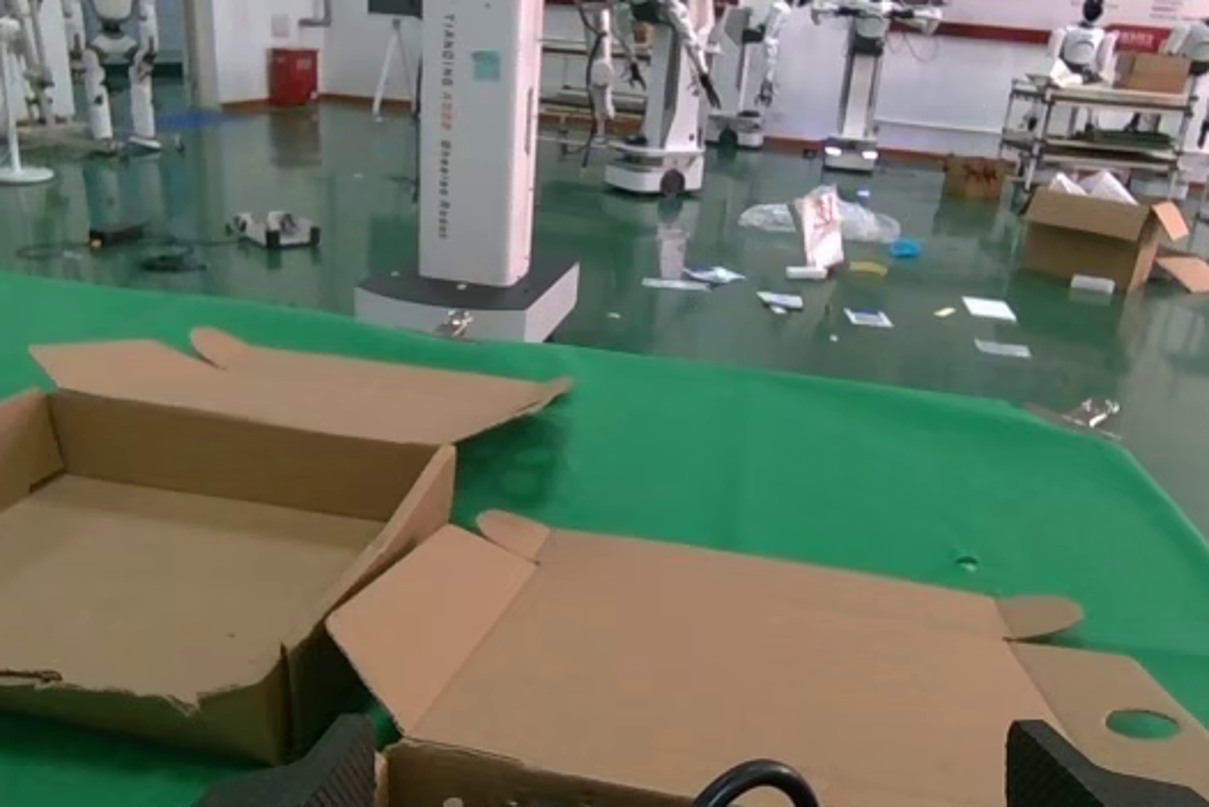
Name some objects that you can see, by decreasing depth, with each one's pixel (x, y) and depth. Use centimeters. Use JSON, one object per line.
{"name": "red bin", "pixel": [293, 72], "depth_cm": 665.8}
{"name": "clear plastic bag", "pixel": [858, 224], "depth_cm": 503.4}
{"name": "white mobile robot", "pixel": [272, 231], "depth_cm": 396.3}

